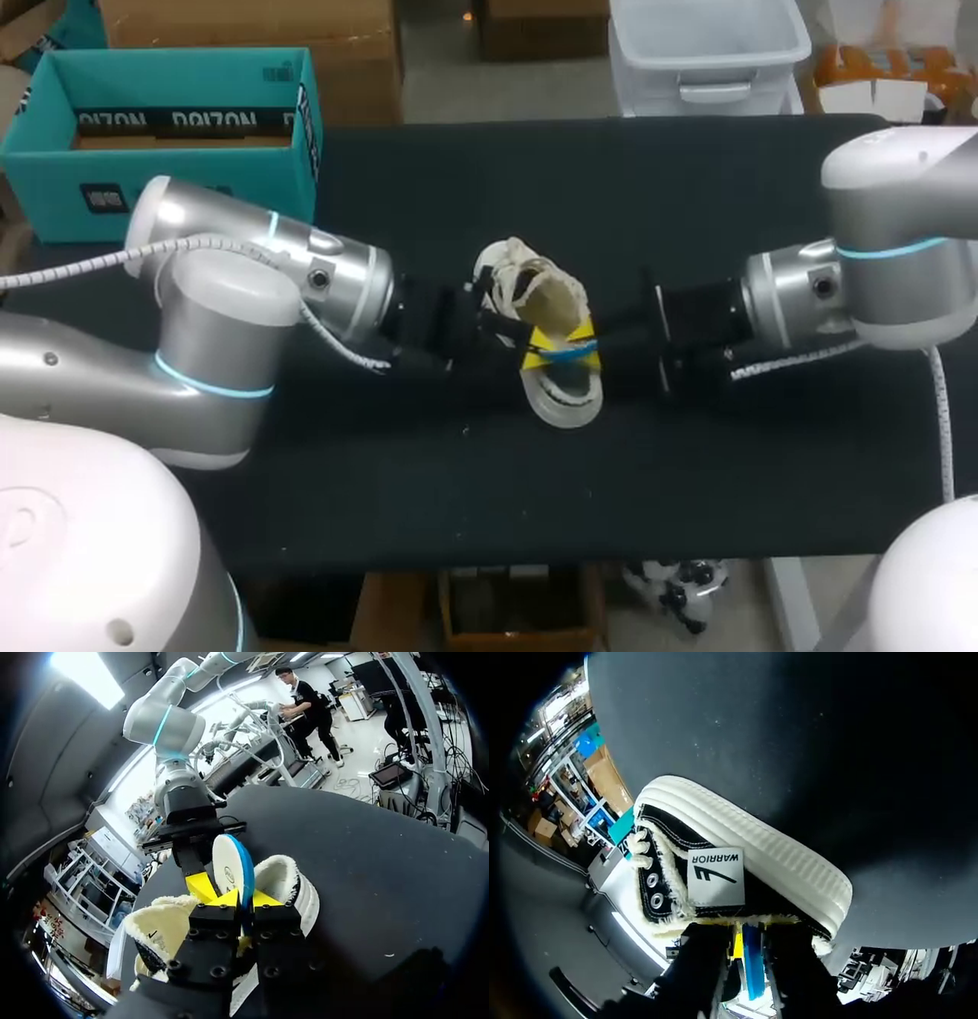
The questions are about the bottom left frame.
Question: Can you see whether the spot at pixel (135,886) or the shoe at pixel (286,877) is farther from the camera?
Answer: the spot at pixel (135,886)

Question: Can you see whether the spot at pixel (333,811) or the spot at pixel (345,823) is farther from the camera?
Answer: the spot at pixel (333,811)

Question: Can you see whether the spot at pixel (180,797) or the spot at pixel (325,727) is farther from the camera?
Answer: the spot at pixel (325,727)

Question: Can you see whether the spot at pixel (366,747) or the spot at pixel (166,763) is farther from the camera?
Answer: the spot at pixel (366,747)

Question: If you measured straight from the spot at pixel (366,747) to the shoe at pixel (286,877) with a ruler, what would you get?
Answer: 97.0 inches

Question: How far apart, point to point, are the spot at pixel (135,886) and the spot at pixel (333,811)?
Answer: 160.9 inches

